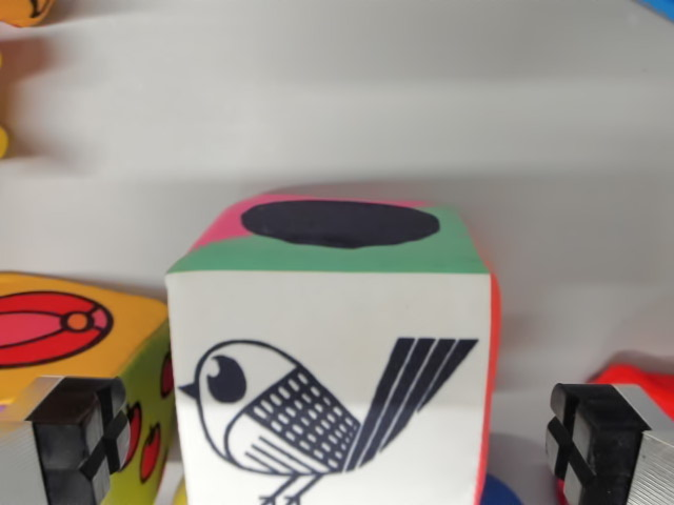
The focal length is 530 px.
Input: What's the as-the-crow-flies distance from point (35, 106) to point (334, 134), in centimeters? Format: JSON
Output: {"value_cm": 10.7}
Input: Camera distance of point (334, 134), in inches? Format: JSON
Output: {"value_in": 7.6}
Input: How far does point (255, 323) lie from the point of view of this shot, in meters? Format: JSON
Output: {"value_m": 0.128}
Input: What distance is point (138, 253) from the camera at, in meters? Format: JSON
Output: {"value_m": 0.207}
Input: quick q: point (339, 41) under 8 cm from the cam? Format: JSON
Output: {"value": false}
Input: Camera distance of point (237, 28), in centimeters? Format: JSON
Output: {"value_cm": 18.3}
